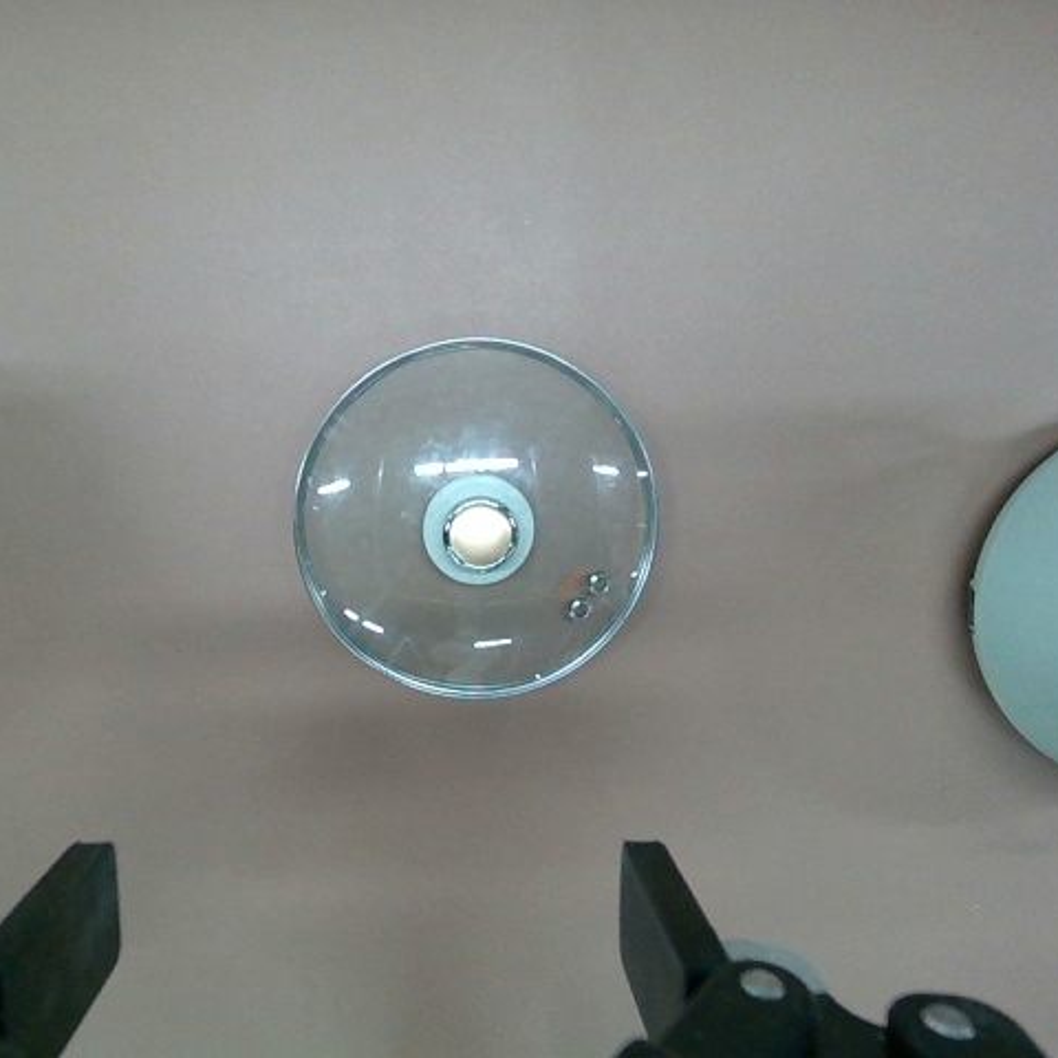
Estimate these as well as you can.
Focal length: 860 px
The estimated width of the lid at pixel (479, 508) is 9.3 in.
